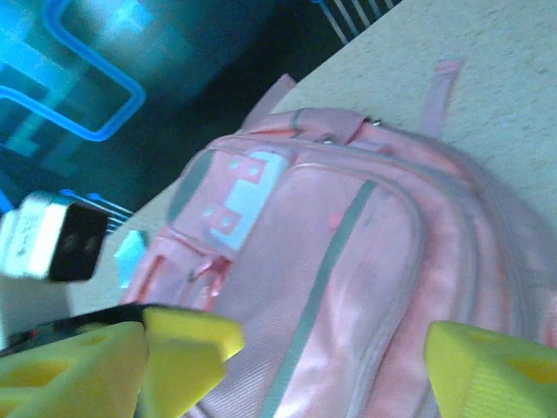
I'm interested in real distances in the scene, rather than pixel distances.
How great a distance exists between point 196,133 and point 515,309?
490 millimetres

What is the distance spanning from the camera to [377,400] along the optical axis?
0.236 metres

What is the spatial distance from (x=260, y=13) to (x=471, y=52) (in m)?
0.258

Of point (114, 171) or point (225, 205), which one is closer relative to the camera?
point (225, 205)

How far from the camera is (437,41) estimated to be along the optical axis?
40.2 cm

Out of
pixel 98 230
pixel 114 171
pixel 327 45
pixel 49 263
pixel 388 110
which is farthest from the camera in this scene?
pixel 114 171

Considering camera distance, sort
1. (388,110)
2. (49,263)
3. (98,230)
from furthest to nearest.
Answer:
(388,110), (98,230), (49,263)

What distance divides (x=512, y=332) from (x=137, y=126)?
0.530 meters

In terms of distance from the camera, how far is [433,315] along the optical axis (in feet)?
0.733

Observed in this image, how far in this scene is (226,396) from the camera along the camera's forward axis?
268 millimetres

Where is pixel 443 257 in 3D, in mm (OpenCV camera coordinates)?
(111, 33, 229)

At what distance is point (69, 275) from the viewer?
0.586ft

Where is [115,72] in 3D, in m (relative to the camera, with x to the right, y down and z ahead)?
(-0.220, -0.184, 0.462)

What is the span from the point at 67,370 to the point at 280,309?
216 mm

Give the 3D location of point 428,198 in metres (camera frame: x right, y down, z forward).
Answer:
(0.109, -0.008, 0.247)

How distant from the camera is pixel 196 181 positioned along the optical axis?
16.74 inches

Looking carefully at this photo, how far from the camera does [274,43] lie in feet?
1.558

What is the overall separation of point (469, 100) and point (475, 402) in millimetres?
358

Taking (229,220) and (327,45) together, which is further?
(327,45)

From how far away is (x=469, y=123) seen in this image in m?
0.344

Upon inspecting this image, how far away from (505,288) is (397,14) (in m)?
0.389

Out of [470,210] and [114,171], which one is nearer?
[470,210]

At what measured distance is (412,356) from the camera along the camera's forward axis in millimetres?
231
